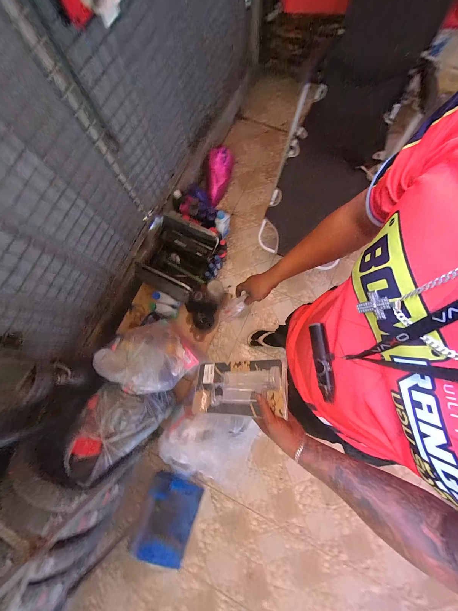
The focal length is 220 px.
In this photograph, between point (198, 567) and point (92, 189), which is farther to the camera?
point (198, 567)

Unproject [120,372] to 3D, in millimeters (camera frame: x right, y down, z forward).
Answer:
(-458, 281, 901)

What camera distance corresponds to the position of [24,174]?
67.4cm

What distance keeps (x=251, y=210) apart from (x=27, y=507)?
6.016ft

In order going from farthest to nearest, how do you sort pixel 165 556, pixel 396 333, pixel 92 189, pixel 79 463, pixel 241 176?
pixel 241 176
pixel 165 556
pixel 92 189
pixel 79 463
pixel 396 333

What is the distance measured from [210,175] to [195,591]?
7.786 ft

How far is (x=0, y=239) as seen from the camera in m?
0.69

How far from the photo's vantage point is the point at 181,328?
1425mm

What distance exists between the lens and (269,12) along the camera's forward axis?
139.0cm

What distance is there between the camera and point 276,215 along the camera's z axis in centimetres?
131.7

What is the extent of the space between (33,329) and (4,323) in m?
0.11

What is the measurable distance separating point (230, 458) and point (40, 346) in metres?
1.01

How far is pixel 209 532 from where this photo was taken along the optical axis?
113.7cm

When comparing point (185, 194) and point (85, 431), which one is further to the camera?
point (185, 194)

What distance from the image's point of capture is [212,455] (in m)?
1.02

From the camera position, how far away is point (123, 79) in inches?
33.21

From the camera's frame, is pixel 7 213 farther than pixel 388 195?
Yes

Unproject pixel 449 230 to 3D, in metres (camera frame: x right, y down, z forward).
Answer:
(0.172, -0.059, 0.175)

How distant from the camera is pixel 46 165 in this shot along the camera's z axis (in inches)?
28.73

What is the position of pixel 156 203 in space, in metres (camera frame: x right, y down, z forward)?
(-0.450, -0.632, 1.340)

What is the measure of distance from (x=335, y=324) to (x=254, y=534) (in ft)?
4.69

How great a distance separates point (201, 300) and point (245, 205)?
2.610 feet

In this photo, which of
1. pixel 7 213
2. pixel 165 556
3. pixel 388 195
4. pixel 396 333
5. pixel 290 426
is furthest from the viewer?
pixel 165 556
